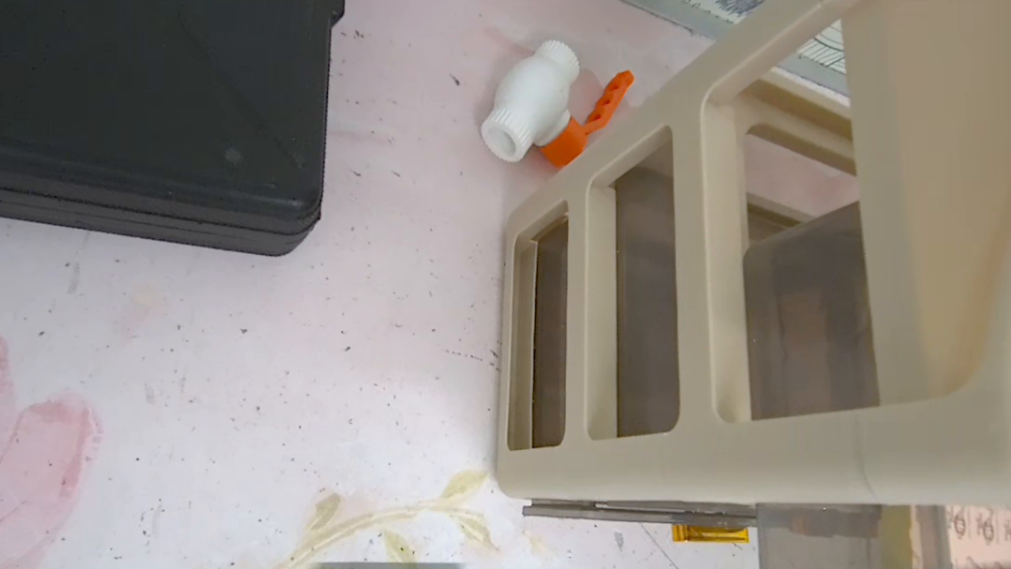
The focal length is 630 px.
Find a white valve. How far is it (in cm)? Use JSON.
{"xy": [529, 117], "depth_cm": 37.4}
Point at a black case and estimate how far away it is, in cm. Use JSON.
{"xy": [66, 59], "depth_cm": 23.4}
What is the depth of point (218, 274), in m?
0.306
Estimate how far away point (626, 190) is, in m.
0.295
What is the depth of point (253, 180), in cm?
25.8
